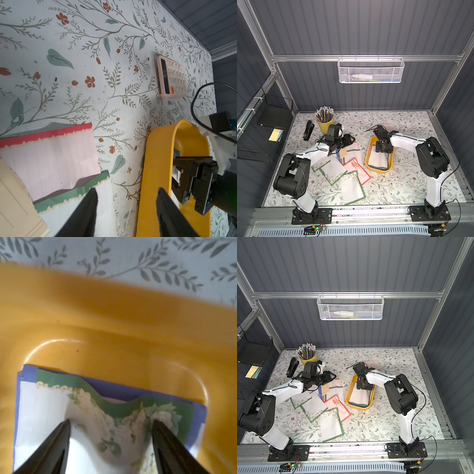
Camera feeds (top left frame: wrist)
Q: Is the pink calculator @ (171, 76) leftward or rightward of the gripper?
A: right
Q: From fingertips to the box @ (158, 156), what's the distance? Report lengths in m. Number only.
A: 0.128
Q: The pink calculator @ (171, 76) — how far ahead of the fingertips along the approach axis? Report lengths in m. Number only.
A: 0.265
